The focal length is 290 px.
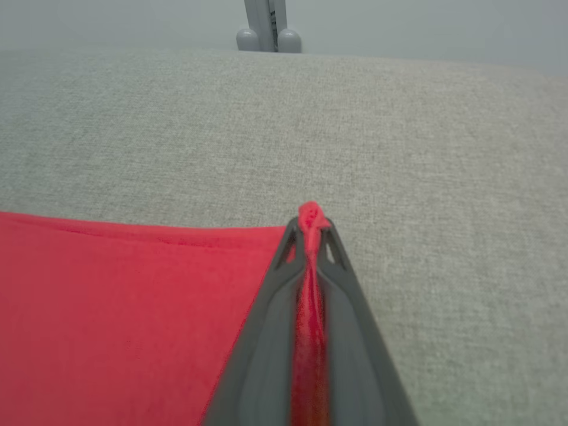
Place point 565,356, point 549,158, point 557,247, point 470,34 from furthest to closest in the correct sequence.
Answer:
point 470,34
point 549,158
point 557,247
point 565,356

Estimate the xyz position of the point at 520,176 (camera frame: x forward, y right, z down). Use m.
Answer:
(0.132, 0.119, -0.018)

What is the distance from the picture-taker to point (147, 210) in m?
0.137

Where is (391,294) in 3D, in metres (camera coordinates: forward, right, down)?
(0.107, 0.041, 0.031)

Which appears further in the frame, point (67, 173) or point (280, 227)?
point (67, 173)

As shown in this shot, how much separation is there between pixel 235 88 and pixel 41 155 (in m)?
0.115

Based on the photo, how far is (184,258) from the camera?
122 millimetres

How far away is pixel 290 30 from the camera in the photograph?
45.5 cm

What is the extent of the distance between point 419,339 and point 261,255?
0.067 m

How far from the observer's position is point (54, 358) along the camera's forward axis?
104mm

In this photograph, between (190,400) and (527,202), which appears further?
(527,202)

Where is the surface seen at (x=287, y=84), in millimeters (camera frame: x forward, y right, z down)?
(189, 3, -85)

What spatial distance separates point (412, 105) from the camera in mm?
168

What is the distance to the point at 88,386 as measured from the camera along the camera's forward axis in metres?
0.099

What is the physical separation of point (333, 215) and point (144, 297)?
8.2 centimetres

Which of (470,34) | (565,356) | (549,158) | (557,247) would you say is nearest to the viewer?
(565,356)

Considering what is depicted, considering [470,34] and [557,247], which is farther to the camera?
[470,34]

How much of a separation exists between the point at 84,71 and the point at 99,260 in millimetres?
171

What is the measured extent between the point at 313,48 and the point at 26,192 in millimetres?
447

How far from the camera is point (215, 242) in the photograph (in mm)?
125

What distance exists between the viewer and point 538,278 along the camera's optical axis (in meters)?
0.105

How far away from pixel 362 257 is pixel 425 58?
1.501ft

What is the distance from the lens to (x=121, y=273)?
12.0 cm
